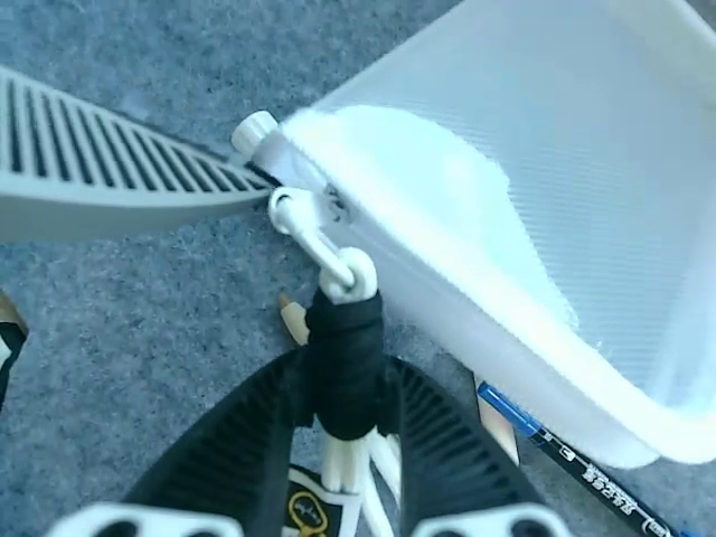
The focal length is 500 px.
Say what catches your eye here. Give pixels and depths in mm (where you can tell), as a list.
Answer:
- pen (559, 448)
- pouch (503, 168)
- pencil (293, 319): 199 mm

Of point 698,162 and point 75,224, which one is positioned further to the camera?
point 698,162

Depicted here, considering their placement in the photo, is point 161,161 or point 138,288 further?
point 138,288

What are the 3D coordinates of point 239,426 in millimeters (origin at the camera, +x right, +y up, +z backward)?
(-25, -30, -97)

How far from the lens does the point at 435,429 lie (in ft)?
0.323

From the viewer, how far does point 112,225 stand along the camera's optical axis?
3.53 inches

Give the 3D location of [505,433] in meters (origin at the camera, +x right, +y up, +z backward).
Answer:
(0.052, -0.064, -0.197)

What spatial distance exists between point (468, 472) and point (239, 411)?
46mm

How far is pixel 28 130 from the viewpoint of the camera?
0.274 feet

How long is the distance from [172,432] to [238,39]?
167 millimetres

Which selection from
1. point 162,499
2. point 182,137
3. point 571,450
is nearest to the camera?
point 162,499

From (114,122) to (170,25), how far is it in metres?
0.150

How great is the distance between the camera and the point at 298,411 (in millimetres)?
112

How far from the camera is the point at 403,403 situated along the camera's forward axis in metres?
0.107

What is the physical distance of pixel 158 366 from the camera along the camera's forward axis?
0.646 ft

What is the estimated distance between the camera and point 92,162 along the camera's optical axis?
8.8 centimetres

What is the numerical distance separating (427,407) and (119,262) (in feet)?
0.498

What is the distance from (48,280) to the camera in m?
0.199
